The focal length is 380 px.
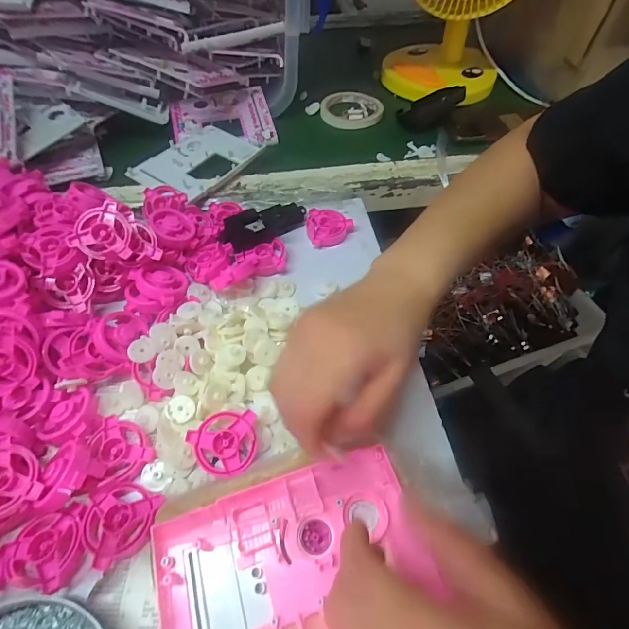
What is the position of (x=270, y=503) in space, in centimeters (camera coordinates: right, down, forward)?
(-3.1, 13.0, 26.4)

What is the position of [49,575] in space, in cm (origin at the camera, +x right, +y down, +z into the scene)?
(-17.4, 17.1, 25.2)

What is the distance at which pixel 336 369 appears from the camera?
207 mm

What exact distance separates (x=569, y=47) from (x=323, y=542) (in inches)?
28.66

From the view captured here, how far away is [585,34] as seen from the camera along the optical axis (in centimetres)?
54.6

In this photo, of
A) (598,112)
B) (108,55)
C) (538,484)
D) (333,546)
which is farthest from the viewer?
(108,55)

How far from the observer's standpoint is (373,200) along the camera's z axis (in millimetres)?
513

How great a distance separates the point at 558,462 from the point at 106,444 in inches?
15.02

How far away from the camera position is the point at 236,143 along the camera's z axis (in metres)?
0.525

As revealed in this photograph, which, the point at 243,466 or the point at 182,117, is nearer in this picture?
the point at 243,466

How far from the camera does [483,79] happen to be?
63.8 cm

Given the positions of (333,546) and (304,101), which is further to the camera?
(304,101)

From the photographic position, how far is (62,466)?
0.285m

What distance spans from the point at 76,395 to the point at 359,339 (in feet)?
0.861

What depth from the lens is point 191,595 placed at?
0.775 ft

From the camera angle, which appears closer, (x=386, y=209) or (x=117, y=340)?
(x=117, y=340)

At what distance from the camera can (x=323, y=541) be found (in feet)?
0.858

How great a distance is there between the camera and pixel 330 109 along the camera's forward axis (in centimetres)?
62.0

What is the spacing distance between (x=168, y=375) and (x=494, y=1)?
26.16 inches

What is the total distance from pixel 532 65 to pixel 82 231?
0.688 metres

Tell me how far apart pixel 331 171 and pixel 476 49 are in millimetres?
505

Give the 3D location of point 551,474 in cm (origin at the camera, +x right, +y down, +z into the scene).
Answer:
(20.8, 14.0, 33.6)

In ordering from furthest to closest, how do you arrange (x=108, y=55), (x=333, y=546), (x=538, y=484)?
(x=108, y=55), (x=538, y=484), (x=333, y=546)
